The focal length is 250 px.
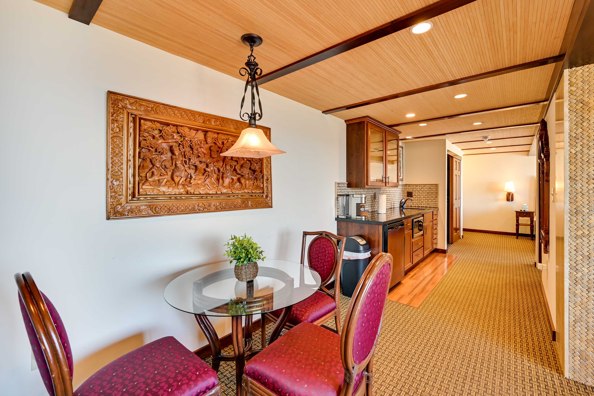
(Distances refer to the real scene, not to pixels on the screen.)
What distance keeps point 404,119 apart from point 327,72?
6.82 feet

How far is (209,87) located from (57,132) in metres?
1.09

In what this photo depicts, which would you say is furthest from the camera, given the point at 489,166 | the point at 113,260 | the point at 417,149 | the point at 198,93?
the point at 489,166

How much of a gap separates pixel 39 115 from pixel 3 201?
0.49m

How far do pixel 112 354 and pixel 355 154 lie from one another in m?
3.33

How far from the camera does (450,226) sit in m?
6.11

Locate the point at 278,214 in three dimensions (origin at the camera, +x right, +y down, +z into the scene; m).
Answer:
(-0.19, 0.17, 2.70)

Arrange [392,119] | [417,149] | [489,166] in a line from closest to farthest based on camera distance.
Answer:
[392,119], [417,149], [489,166]

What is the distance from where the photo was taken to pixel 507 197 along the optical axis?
7188 mm

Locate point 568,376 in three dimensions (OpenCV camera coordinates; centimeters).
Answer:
(196, 129, 183)

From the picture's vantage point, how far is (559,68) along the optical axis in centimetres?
204

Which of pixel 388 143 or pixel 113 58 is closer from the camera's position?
pixel 113 58

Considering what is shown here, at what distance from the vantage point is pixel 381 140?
13.2 ft

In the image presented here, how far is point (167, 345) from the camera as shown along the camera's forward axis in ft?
4.55

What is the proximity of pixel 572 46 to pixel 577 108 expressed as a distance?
0.42 m

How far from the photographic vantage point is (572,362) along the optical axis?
1818 mm

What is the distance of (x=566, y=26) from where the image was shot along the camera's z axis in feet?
5.16

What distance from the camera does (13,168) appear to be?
1.32 meters

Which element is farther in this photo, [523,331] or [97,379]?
[523,331]

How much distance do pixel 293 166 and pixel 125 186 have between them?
5.42 feet

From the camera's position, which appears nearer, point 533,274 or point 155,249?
point 155,249

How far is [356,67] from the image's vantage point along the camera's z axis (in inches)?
83.8

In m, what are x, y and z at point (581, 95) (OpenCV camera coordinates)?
(1.95, -0.70, 1.74)
